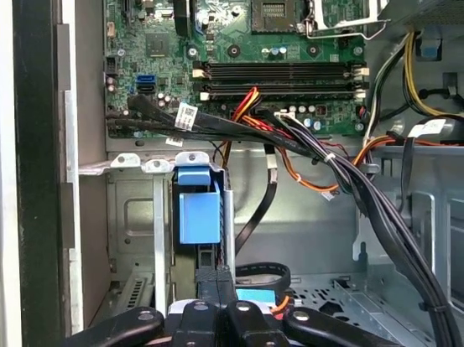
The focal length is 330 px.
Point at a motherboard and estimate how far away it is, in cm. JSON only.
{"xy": [205, 20], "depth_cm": 30.9}
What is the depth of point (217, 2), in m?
0.31
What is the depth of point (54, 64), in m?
0.15
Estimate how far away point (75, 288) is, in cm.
16.1
